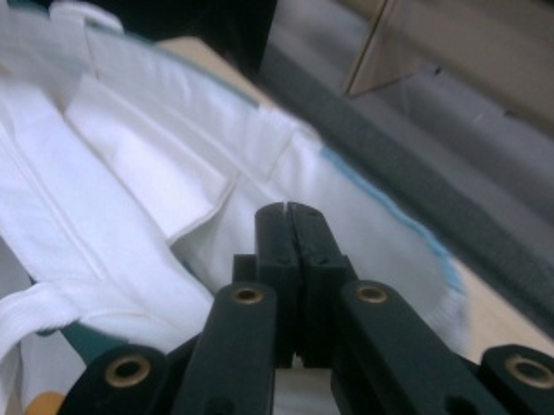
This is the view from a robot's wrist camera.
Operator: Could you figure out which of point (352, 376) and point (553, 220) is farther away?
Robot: The farther one is point (553, 220).
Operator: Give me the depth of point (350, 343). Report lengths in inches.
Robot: Depth: 2.5 in.
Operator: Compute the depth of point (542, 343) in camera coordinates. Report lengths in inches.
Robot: I'd estimate 16.8 in.
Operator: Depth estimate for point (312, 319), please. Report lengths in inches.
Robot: Looks like 3.0 in.
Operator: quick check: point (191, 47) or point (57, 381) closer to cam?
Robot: Going with point (57, 381).
